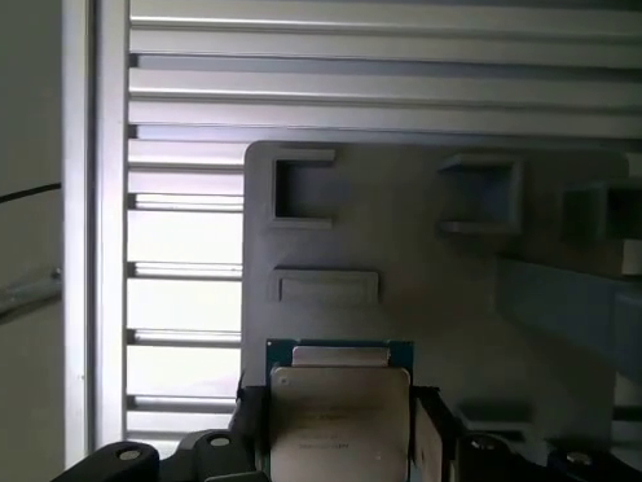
Along the camera's viewing axis, the cpu at 339,423 is 154 millimetres out.
Point 313,165 appears at a camera distance of 274 millimetres.
The distance from the camera to the fixture tray at 427,293 is 293 millimetres.
